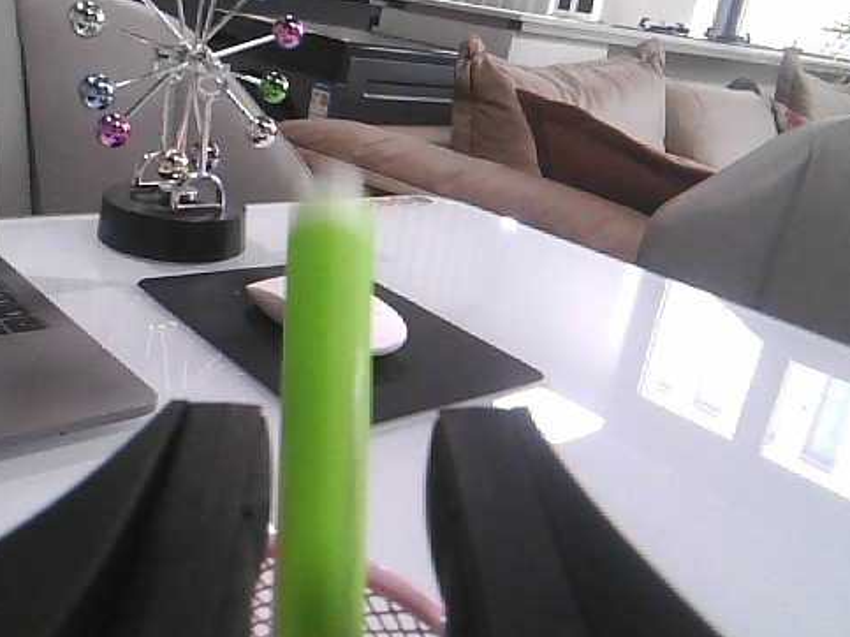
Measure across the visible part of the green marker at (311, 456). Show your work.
Physical size ≈ 1.1 cm
Opposite edges: (280, 455), (367, 459)
Size in the image = sqrt((367 - 280)^2 + (459 - 455)^2) = 87 px
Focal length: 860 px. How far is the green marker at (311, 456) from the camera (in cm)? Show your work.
Distance from the camera = focal length * physical size / size in the image = 860 * 1.1 / 87 = 10.9 cm
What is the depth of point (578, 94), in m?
1.880
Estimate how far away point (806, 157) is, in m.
0.910
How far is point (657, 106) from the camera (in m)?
2.135
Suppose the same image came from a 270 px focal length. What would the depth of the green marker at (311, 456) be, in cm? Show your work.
Distance from the camera = focal length * physical size / size in the image = 270 * 1.1 / 87 = 3.4 cm
